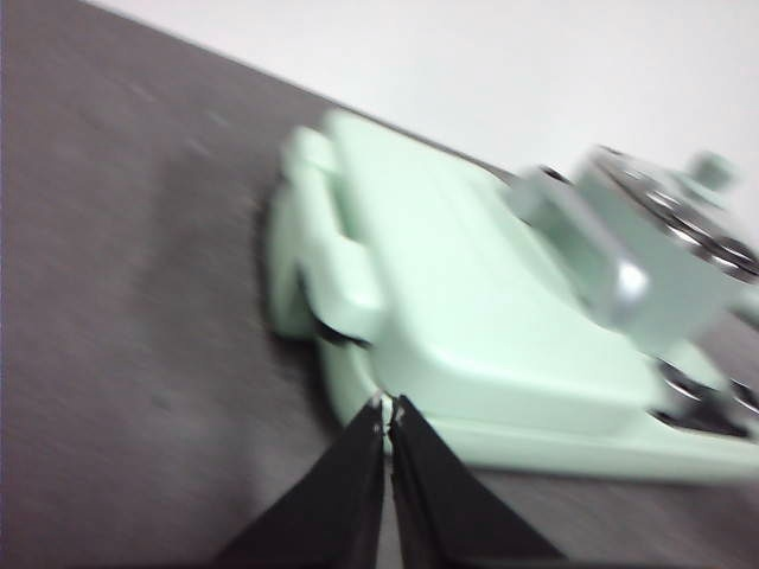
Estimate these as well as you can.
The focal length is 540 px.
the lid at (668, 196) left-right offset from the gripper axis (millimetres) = right 190
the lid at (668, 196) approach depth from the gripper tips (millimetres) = 262
